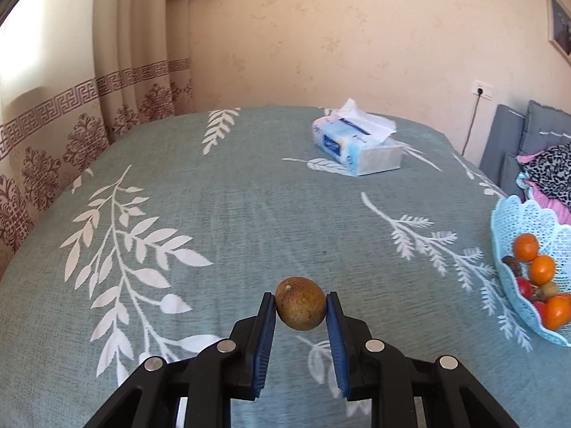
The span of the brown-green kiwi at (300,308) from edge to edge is 2.4 cm.
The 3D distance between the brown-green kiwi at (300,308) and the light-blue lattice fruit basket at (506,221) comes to 29.4 cm.
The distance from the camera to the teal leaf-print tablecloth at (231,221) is 25.0 cm.
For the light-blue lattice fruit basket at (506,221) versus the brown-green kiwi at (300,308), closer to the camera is the brown-green kiwi.
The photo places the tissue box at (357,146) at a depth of 30.1 cm.
